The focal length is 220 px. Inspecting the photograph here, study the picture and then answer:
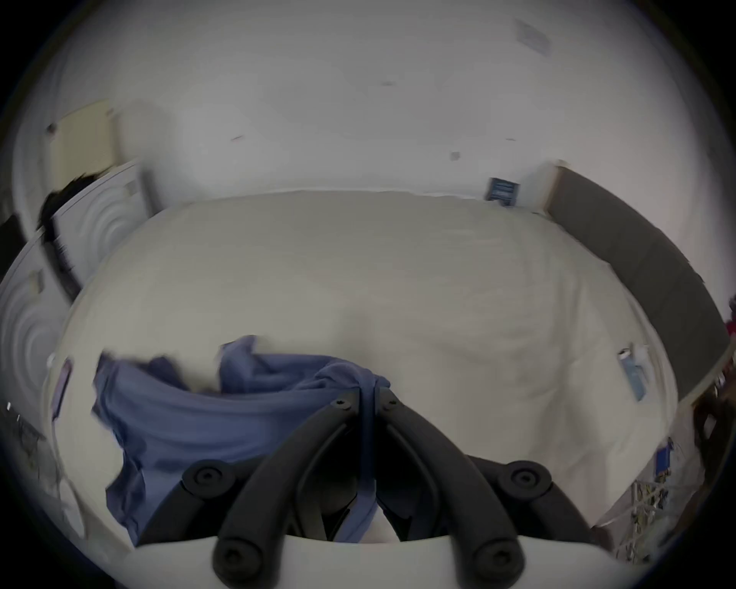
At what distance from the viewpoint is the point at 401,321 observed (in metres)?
0.340

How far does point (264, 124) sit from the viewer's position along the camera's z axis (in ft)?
2.150

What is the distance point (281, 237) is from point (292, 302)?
23.1 centimetres

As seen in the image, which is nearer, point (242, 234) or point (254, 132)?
point (242, 234)

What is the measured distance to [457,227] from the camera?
60.6 centimetres

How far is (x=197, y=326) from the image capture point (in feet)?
0.975

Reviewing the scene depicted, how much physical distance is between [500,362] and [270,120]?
3.565 feet

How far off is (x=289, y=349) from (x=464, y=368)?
9.96 inches

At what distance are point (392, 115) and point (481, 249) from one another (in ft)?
2.170

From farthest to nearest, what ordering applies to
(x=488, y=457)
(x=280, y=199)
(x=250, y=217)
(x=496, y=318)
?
(x=280, y=199) → (x=250, y=217) → (x=496, y=318) → (x=488, y=457)

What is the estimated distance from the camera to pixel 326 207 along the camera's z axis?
2.147 ft

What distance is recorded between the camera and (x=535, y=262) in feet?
1.659

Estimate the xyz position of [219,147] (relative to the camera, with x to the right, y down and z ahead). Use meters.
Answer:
(-0.665, -0.664, 0.675)

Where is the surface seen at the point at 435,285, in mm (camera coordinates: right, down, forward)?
(129, -19, 406)

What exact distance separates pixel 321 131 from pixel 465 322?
0.879m

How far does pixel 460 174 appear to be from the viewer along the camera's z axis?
0.873 meters

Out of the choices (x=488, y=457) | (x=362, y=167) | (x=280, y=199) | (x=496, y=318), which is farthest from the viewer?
(x=362, y=167)

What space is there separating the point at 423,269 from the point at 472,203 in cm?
61.3

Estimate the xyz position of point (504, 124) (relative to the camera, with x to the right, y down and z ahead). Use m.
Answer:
(0.637, -0.802, 0.676)

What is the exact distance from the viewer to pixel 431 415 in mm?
239

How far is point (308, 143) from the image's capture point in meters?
0.743

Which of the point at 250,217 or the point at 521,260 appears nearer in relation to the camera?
the point at 521,260

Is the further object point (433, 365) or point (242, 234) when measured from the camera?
point (242, 234)
